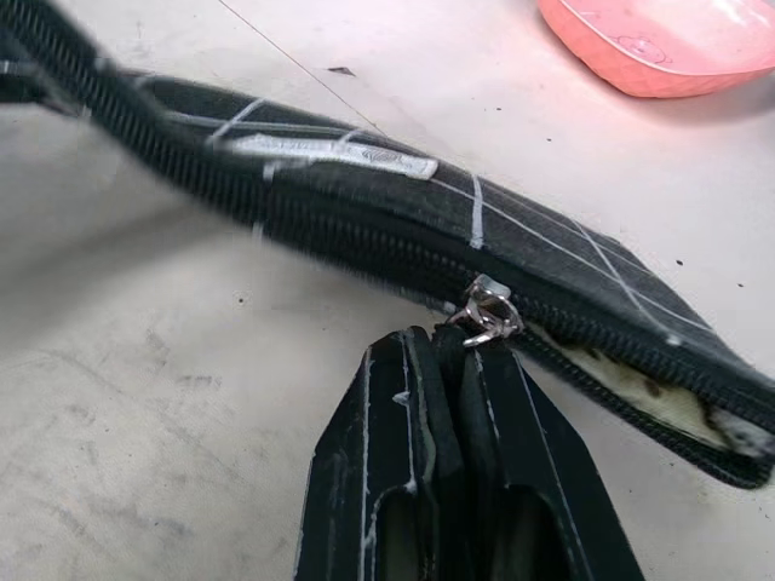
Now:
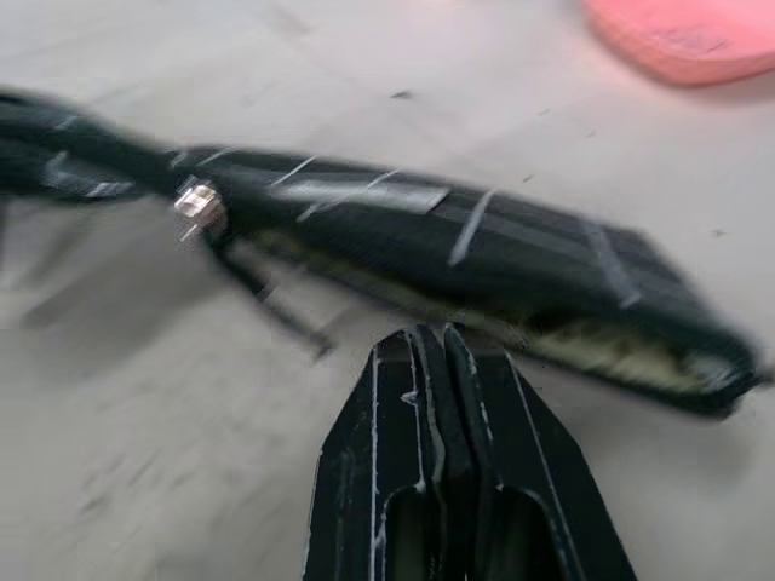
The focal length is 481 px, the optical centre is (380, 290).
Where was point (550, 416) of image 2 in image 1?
on the gripper
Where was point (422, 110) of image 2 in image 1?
[361, 90]
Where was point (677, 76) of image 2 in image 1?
[630, 87]
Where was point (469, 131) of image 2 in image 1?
[416, 120]
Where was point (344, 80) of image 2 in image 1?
[267, 42]
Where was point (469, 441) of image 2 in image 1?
on the gripper
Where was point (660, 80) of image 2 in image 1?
[612, 88]
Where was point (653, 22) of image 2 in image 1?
[604, 26]
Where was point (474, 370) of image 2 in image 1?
on the gripper
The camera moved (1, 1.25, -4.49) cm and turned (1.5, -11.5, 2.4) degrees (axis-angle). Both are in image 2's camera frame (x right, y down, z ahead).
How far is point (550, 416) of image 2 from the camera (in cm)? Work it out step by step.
Same point in image 1: it moves with the camera, so can't triangulate
Estimated depth ≈ 6.6 cm
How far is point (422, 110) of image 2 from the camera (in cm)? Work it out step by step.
Same point in image 1: (361, 90)
Lens distortion: small
With the camera's turn undone = (361, 90) rotated by (-1.5, 11.5, -2.4) degrees = (450, 102)
Shift in x = 450 - 422 = 28 px
Pixels from centre = 450 - 380 = 70 px
Depth = (focal length × move right - pixels from centre × move ahead) / shift = (481 × 1 - 70 × (-4.49)) / 28 = (481 - (-314.3)) / 28 = 795.3 / 28 = 28.4 cm
